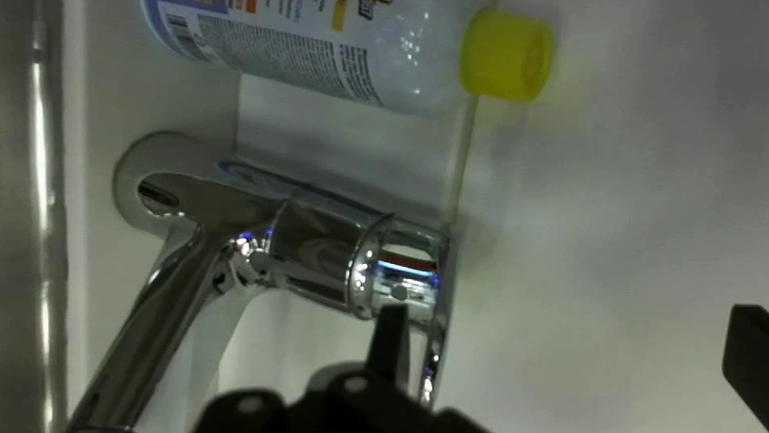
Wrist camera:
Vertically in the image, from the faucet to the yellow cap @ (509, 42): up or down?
up
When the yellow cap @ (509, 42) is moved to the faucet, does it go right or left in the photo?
left
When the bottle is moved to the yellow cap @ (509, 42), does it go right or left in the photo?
right
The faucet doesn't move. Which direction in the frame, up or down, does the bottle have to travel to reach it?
down
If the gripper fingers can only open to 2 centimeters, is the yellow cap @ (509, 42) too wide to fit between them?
yes
